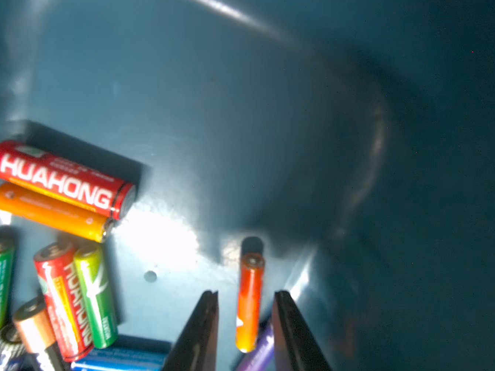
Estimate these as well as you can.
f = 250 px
Checking alignment with the orange battery seen at (14, 199): does the arm go left or right? Return JSON.
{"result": "left"}
What's the left-right and up-down distance between where the gripper is pointing and the purple battery seen at (252, 365)? Measure in mm. Return JSON. Count right and down as positive.
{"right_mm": 6, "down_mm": 48}
How deep is the orange battery seen at (14, 199) relative to the fingertips, in the gripper's pointing direction? Measure in mm. Return JSON.
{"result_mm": 14}
As viewed from the wrist camera, by how much is the orange battery seen at (14, 199) above or below the gripper's line? Measure in mm. Return JSON. Use signs: + is down.
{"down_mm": -35}
